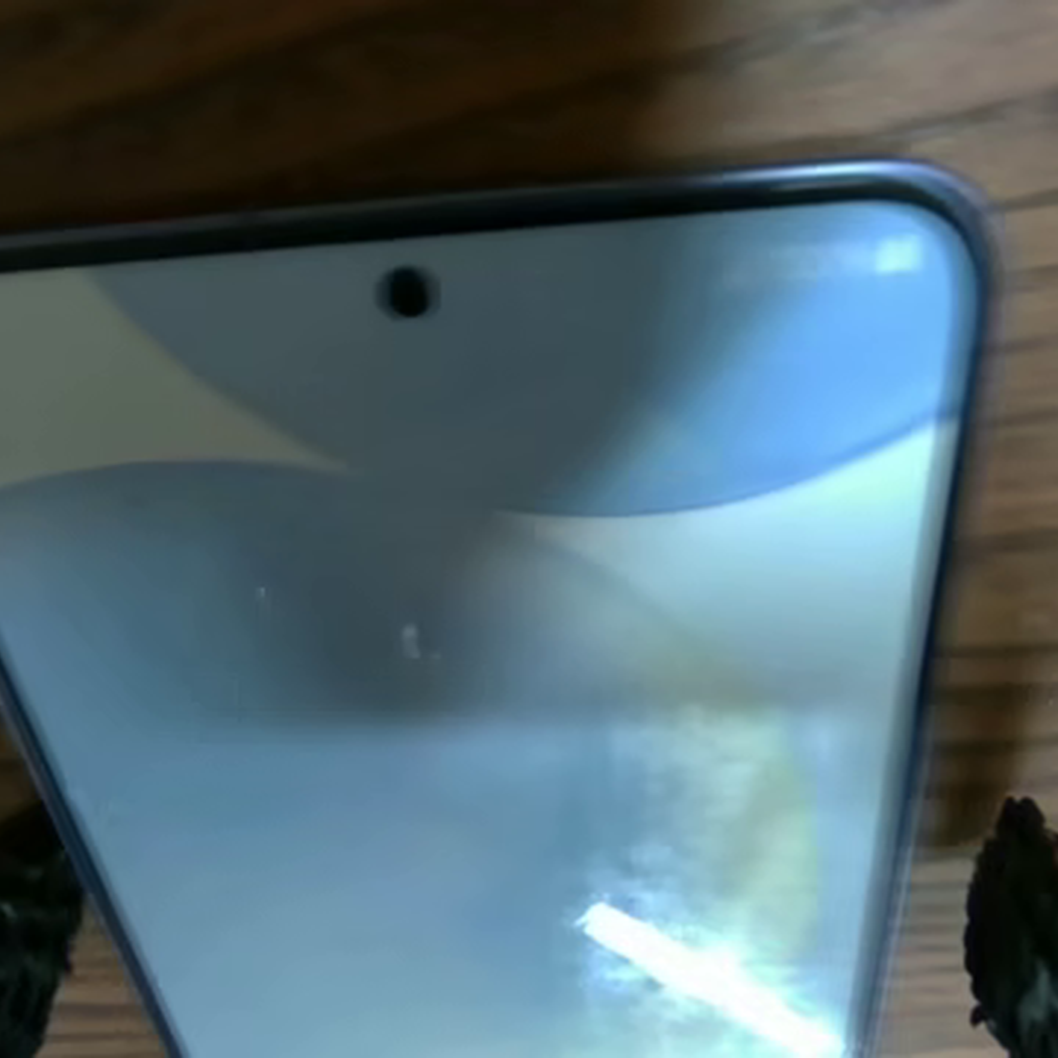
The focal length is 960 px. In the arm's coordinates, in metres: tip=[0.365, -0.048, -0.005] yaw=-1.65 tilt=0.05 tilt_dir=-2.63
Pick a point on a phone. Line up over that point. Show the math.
Phone: pixel (433, 489)
Where the gripper would land: (527, 868)
Error right in the picture ≈ -0.007 m
Error up in the picture ≈ 0.045 m
Picture right, in the arm's axes = (cos(yaw), sin(yaw)) = (cos(-1.65), sin(-1.65)) = (-0.079, -0.997)
Picture up, in the arm's axes = (-sin(yaw), cos(yaw)) = (0.997, -0.079)
Move = error right × picture right + error up × picture up = -0.007 × (-0.079, -0.997) + 0.045 × (0.997, -0.079) = (0.045, 0.003) m
Goal = tip + move = (0.365, -0.048) + (0.045, 0.003) = (0.410, -0.045) m
Length of the move = √(0.045² + 0.003²) = 0.045 m
Lined up to begin with (within 0.02 m)? 0.045 ≥ 0.02, so no
